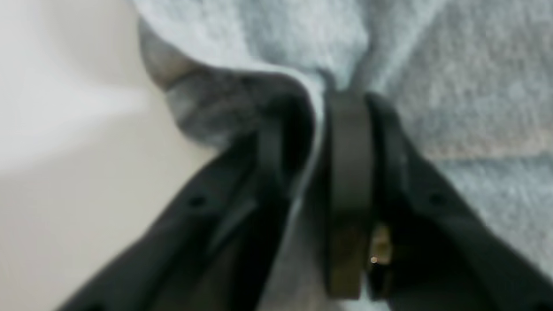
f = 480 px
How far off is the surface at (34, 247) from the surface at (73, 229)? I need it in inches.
Somewhere around 0.6 in.
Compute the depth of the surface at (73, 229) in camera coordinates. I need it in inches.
It's roughly 5.9 in from the lens.
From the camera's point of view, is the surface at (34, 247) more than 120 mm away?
Yes.
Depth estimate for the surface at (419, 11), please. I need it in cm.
About 10.6 cm.
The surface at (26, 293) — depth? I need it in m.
Close to 0.162 m.
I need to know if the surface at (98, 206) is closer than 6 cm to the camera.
No.
